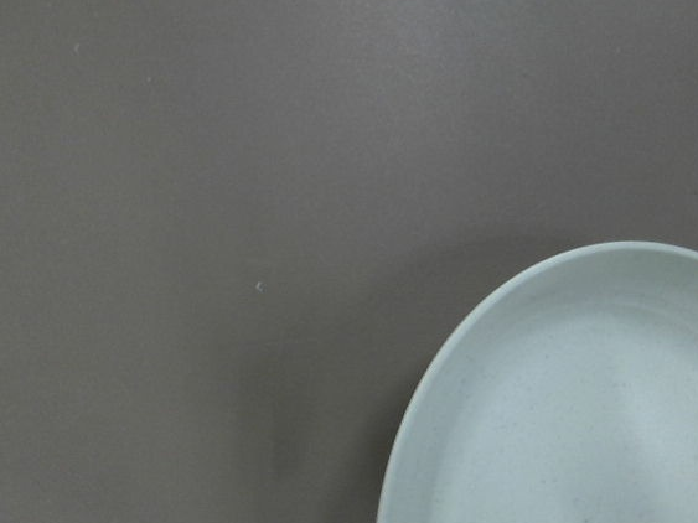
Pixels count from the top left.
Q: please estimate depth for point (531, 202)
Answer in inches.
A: ~8.7in.
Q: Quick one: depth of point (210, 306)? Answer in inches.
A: ~7.3in.
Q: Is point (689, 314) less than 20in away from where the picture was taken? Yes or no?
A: Yes.
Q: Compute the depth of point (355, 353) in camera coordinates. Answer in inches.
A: ~7.7in.
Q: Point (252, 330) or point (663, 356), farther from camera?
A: Point (663, 356).
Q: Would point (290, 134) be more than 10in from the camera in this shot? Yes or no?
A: No.
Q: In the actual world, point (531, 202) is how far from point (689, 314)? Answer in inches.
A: ~2.9in.
